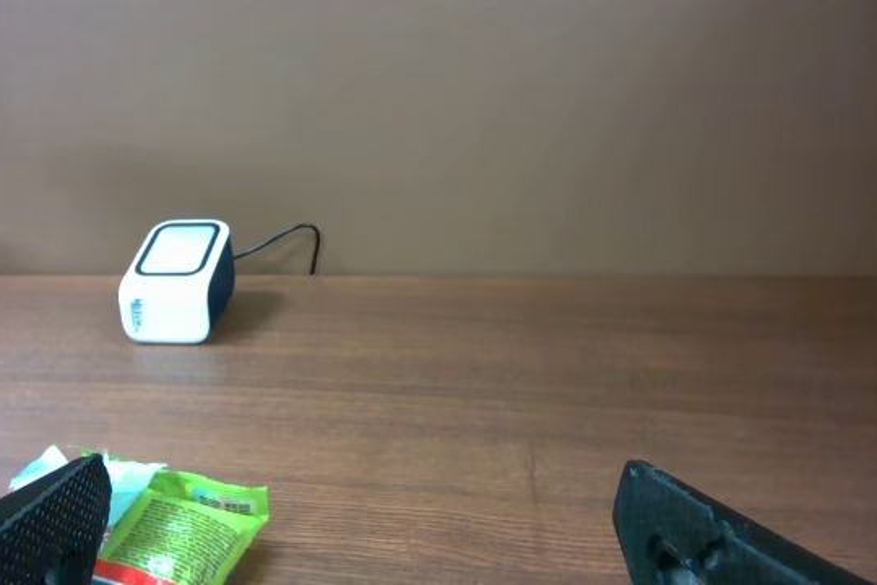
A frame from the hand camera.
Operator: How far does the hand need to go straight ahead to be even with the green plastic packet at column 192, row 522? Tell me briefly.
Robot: About 4.8 inches along the axis.
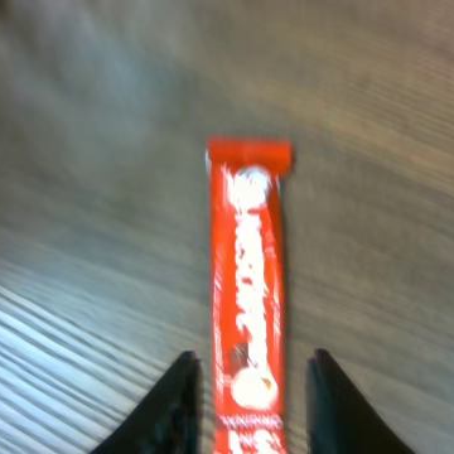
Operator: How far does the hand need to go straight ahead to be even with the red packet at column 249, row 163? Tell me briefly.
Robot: About 3.9 inches along the axis.
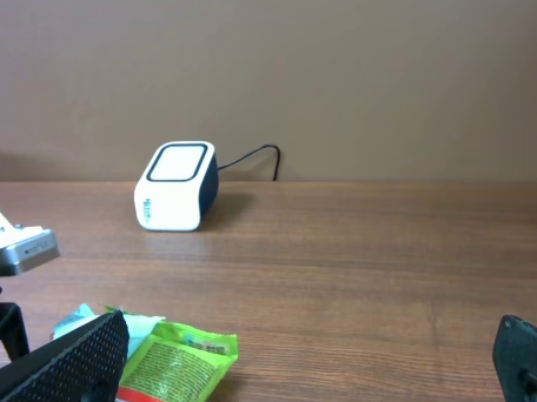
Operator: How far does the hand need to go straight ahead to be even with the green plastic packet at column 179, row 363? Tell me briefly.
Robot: About 4.7 inches along the axis.
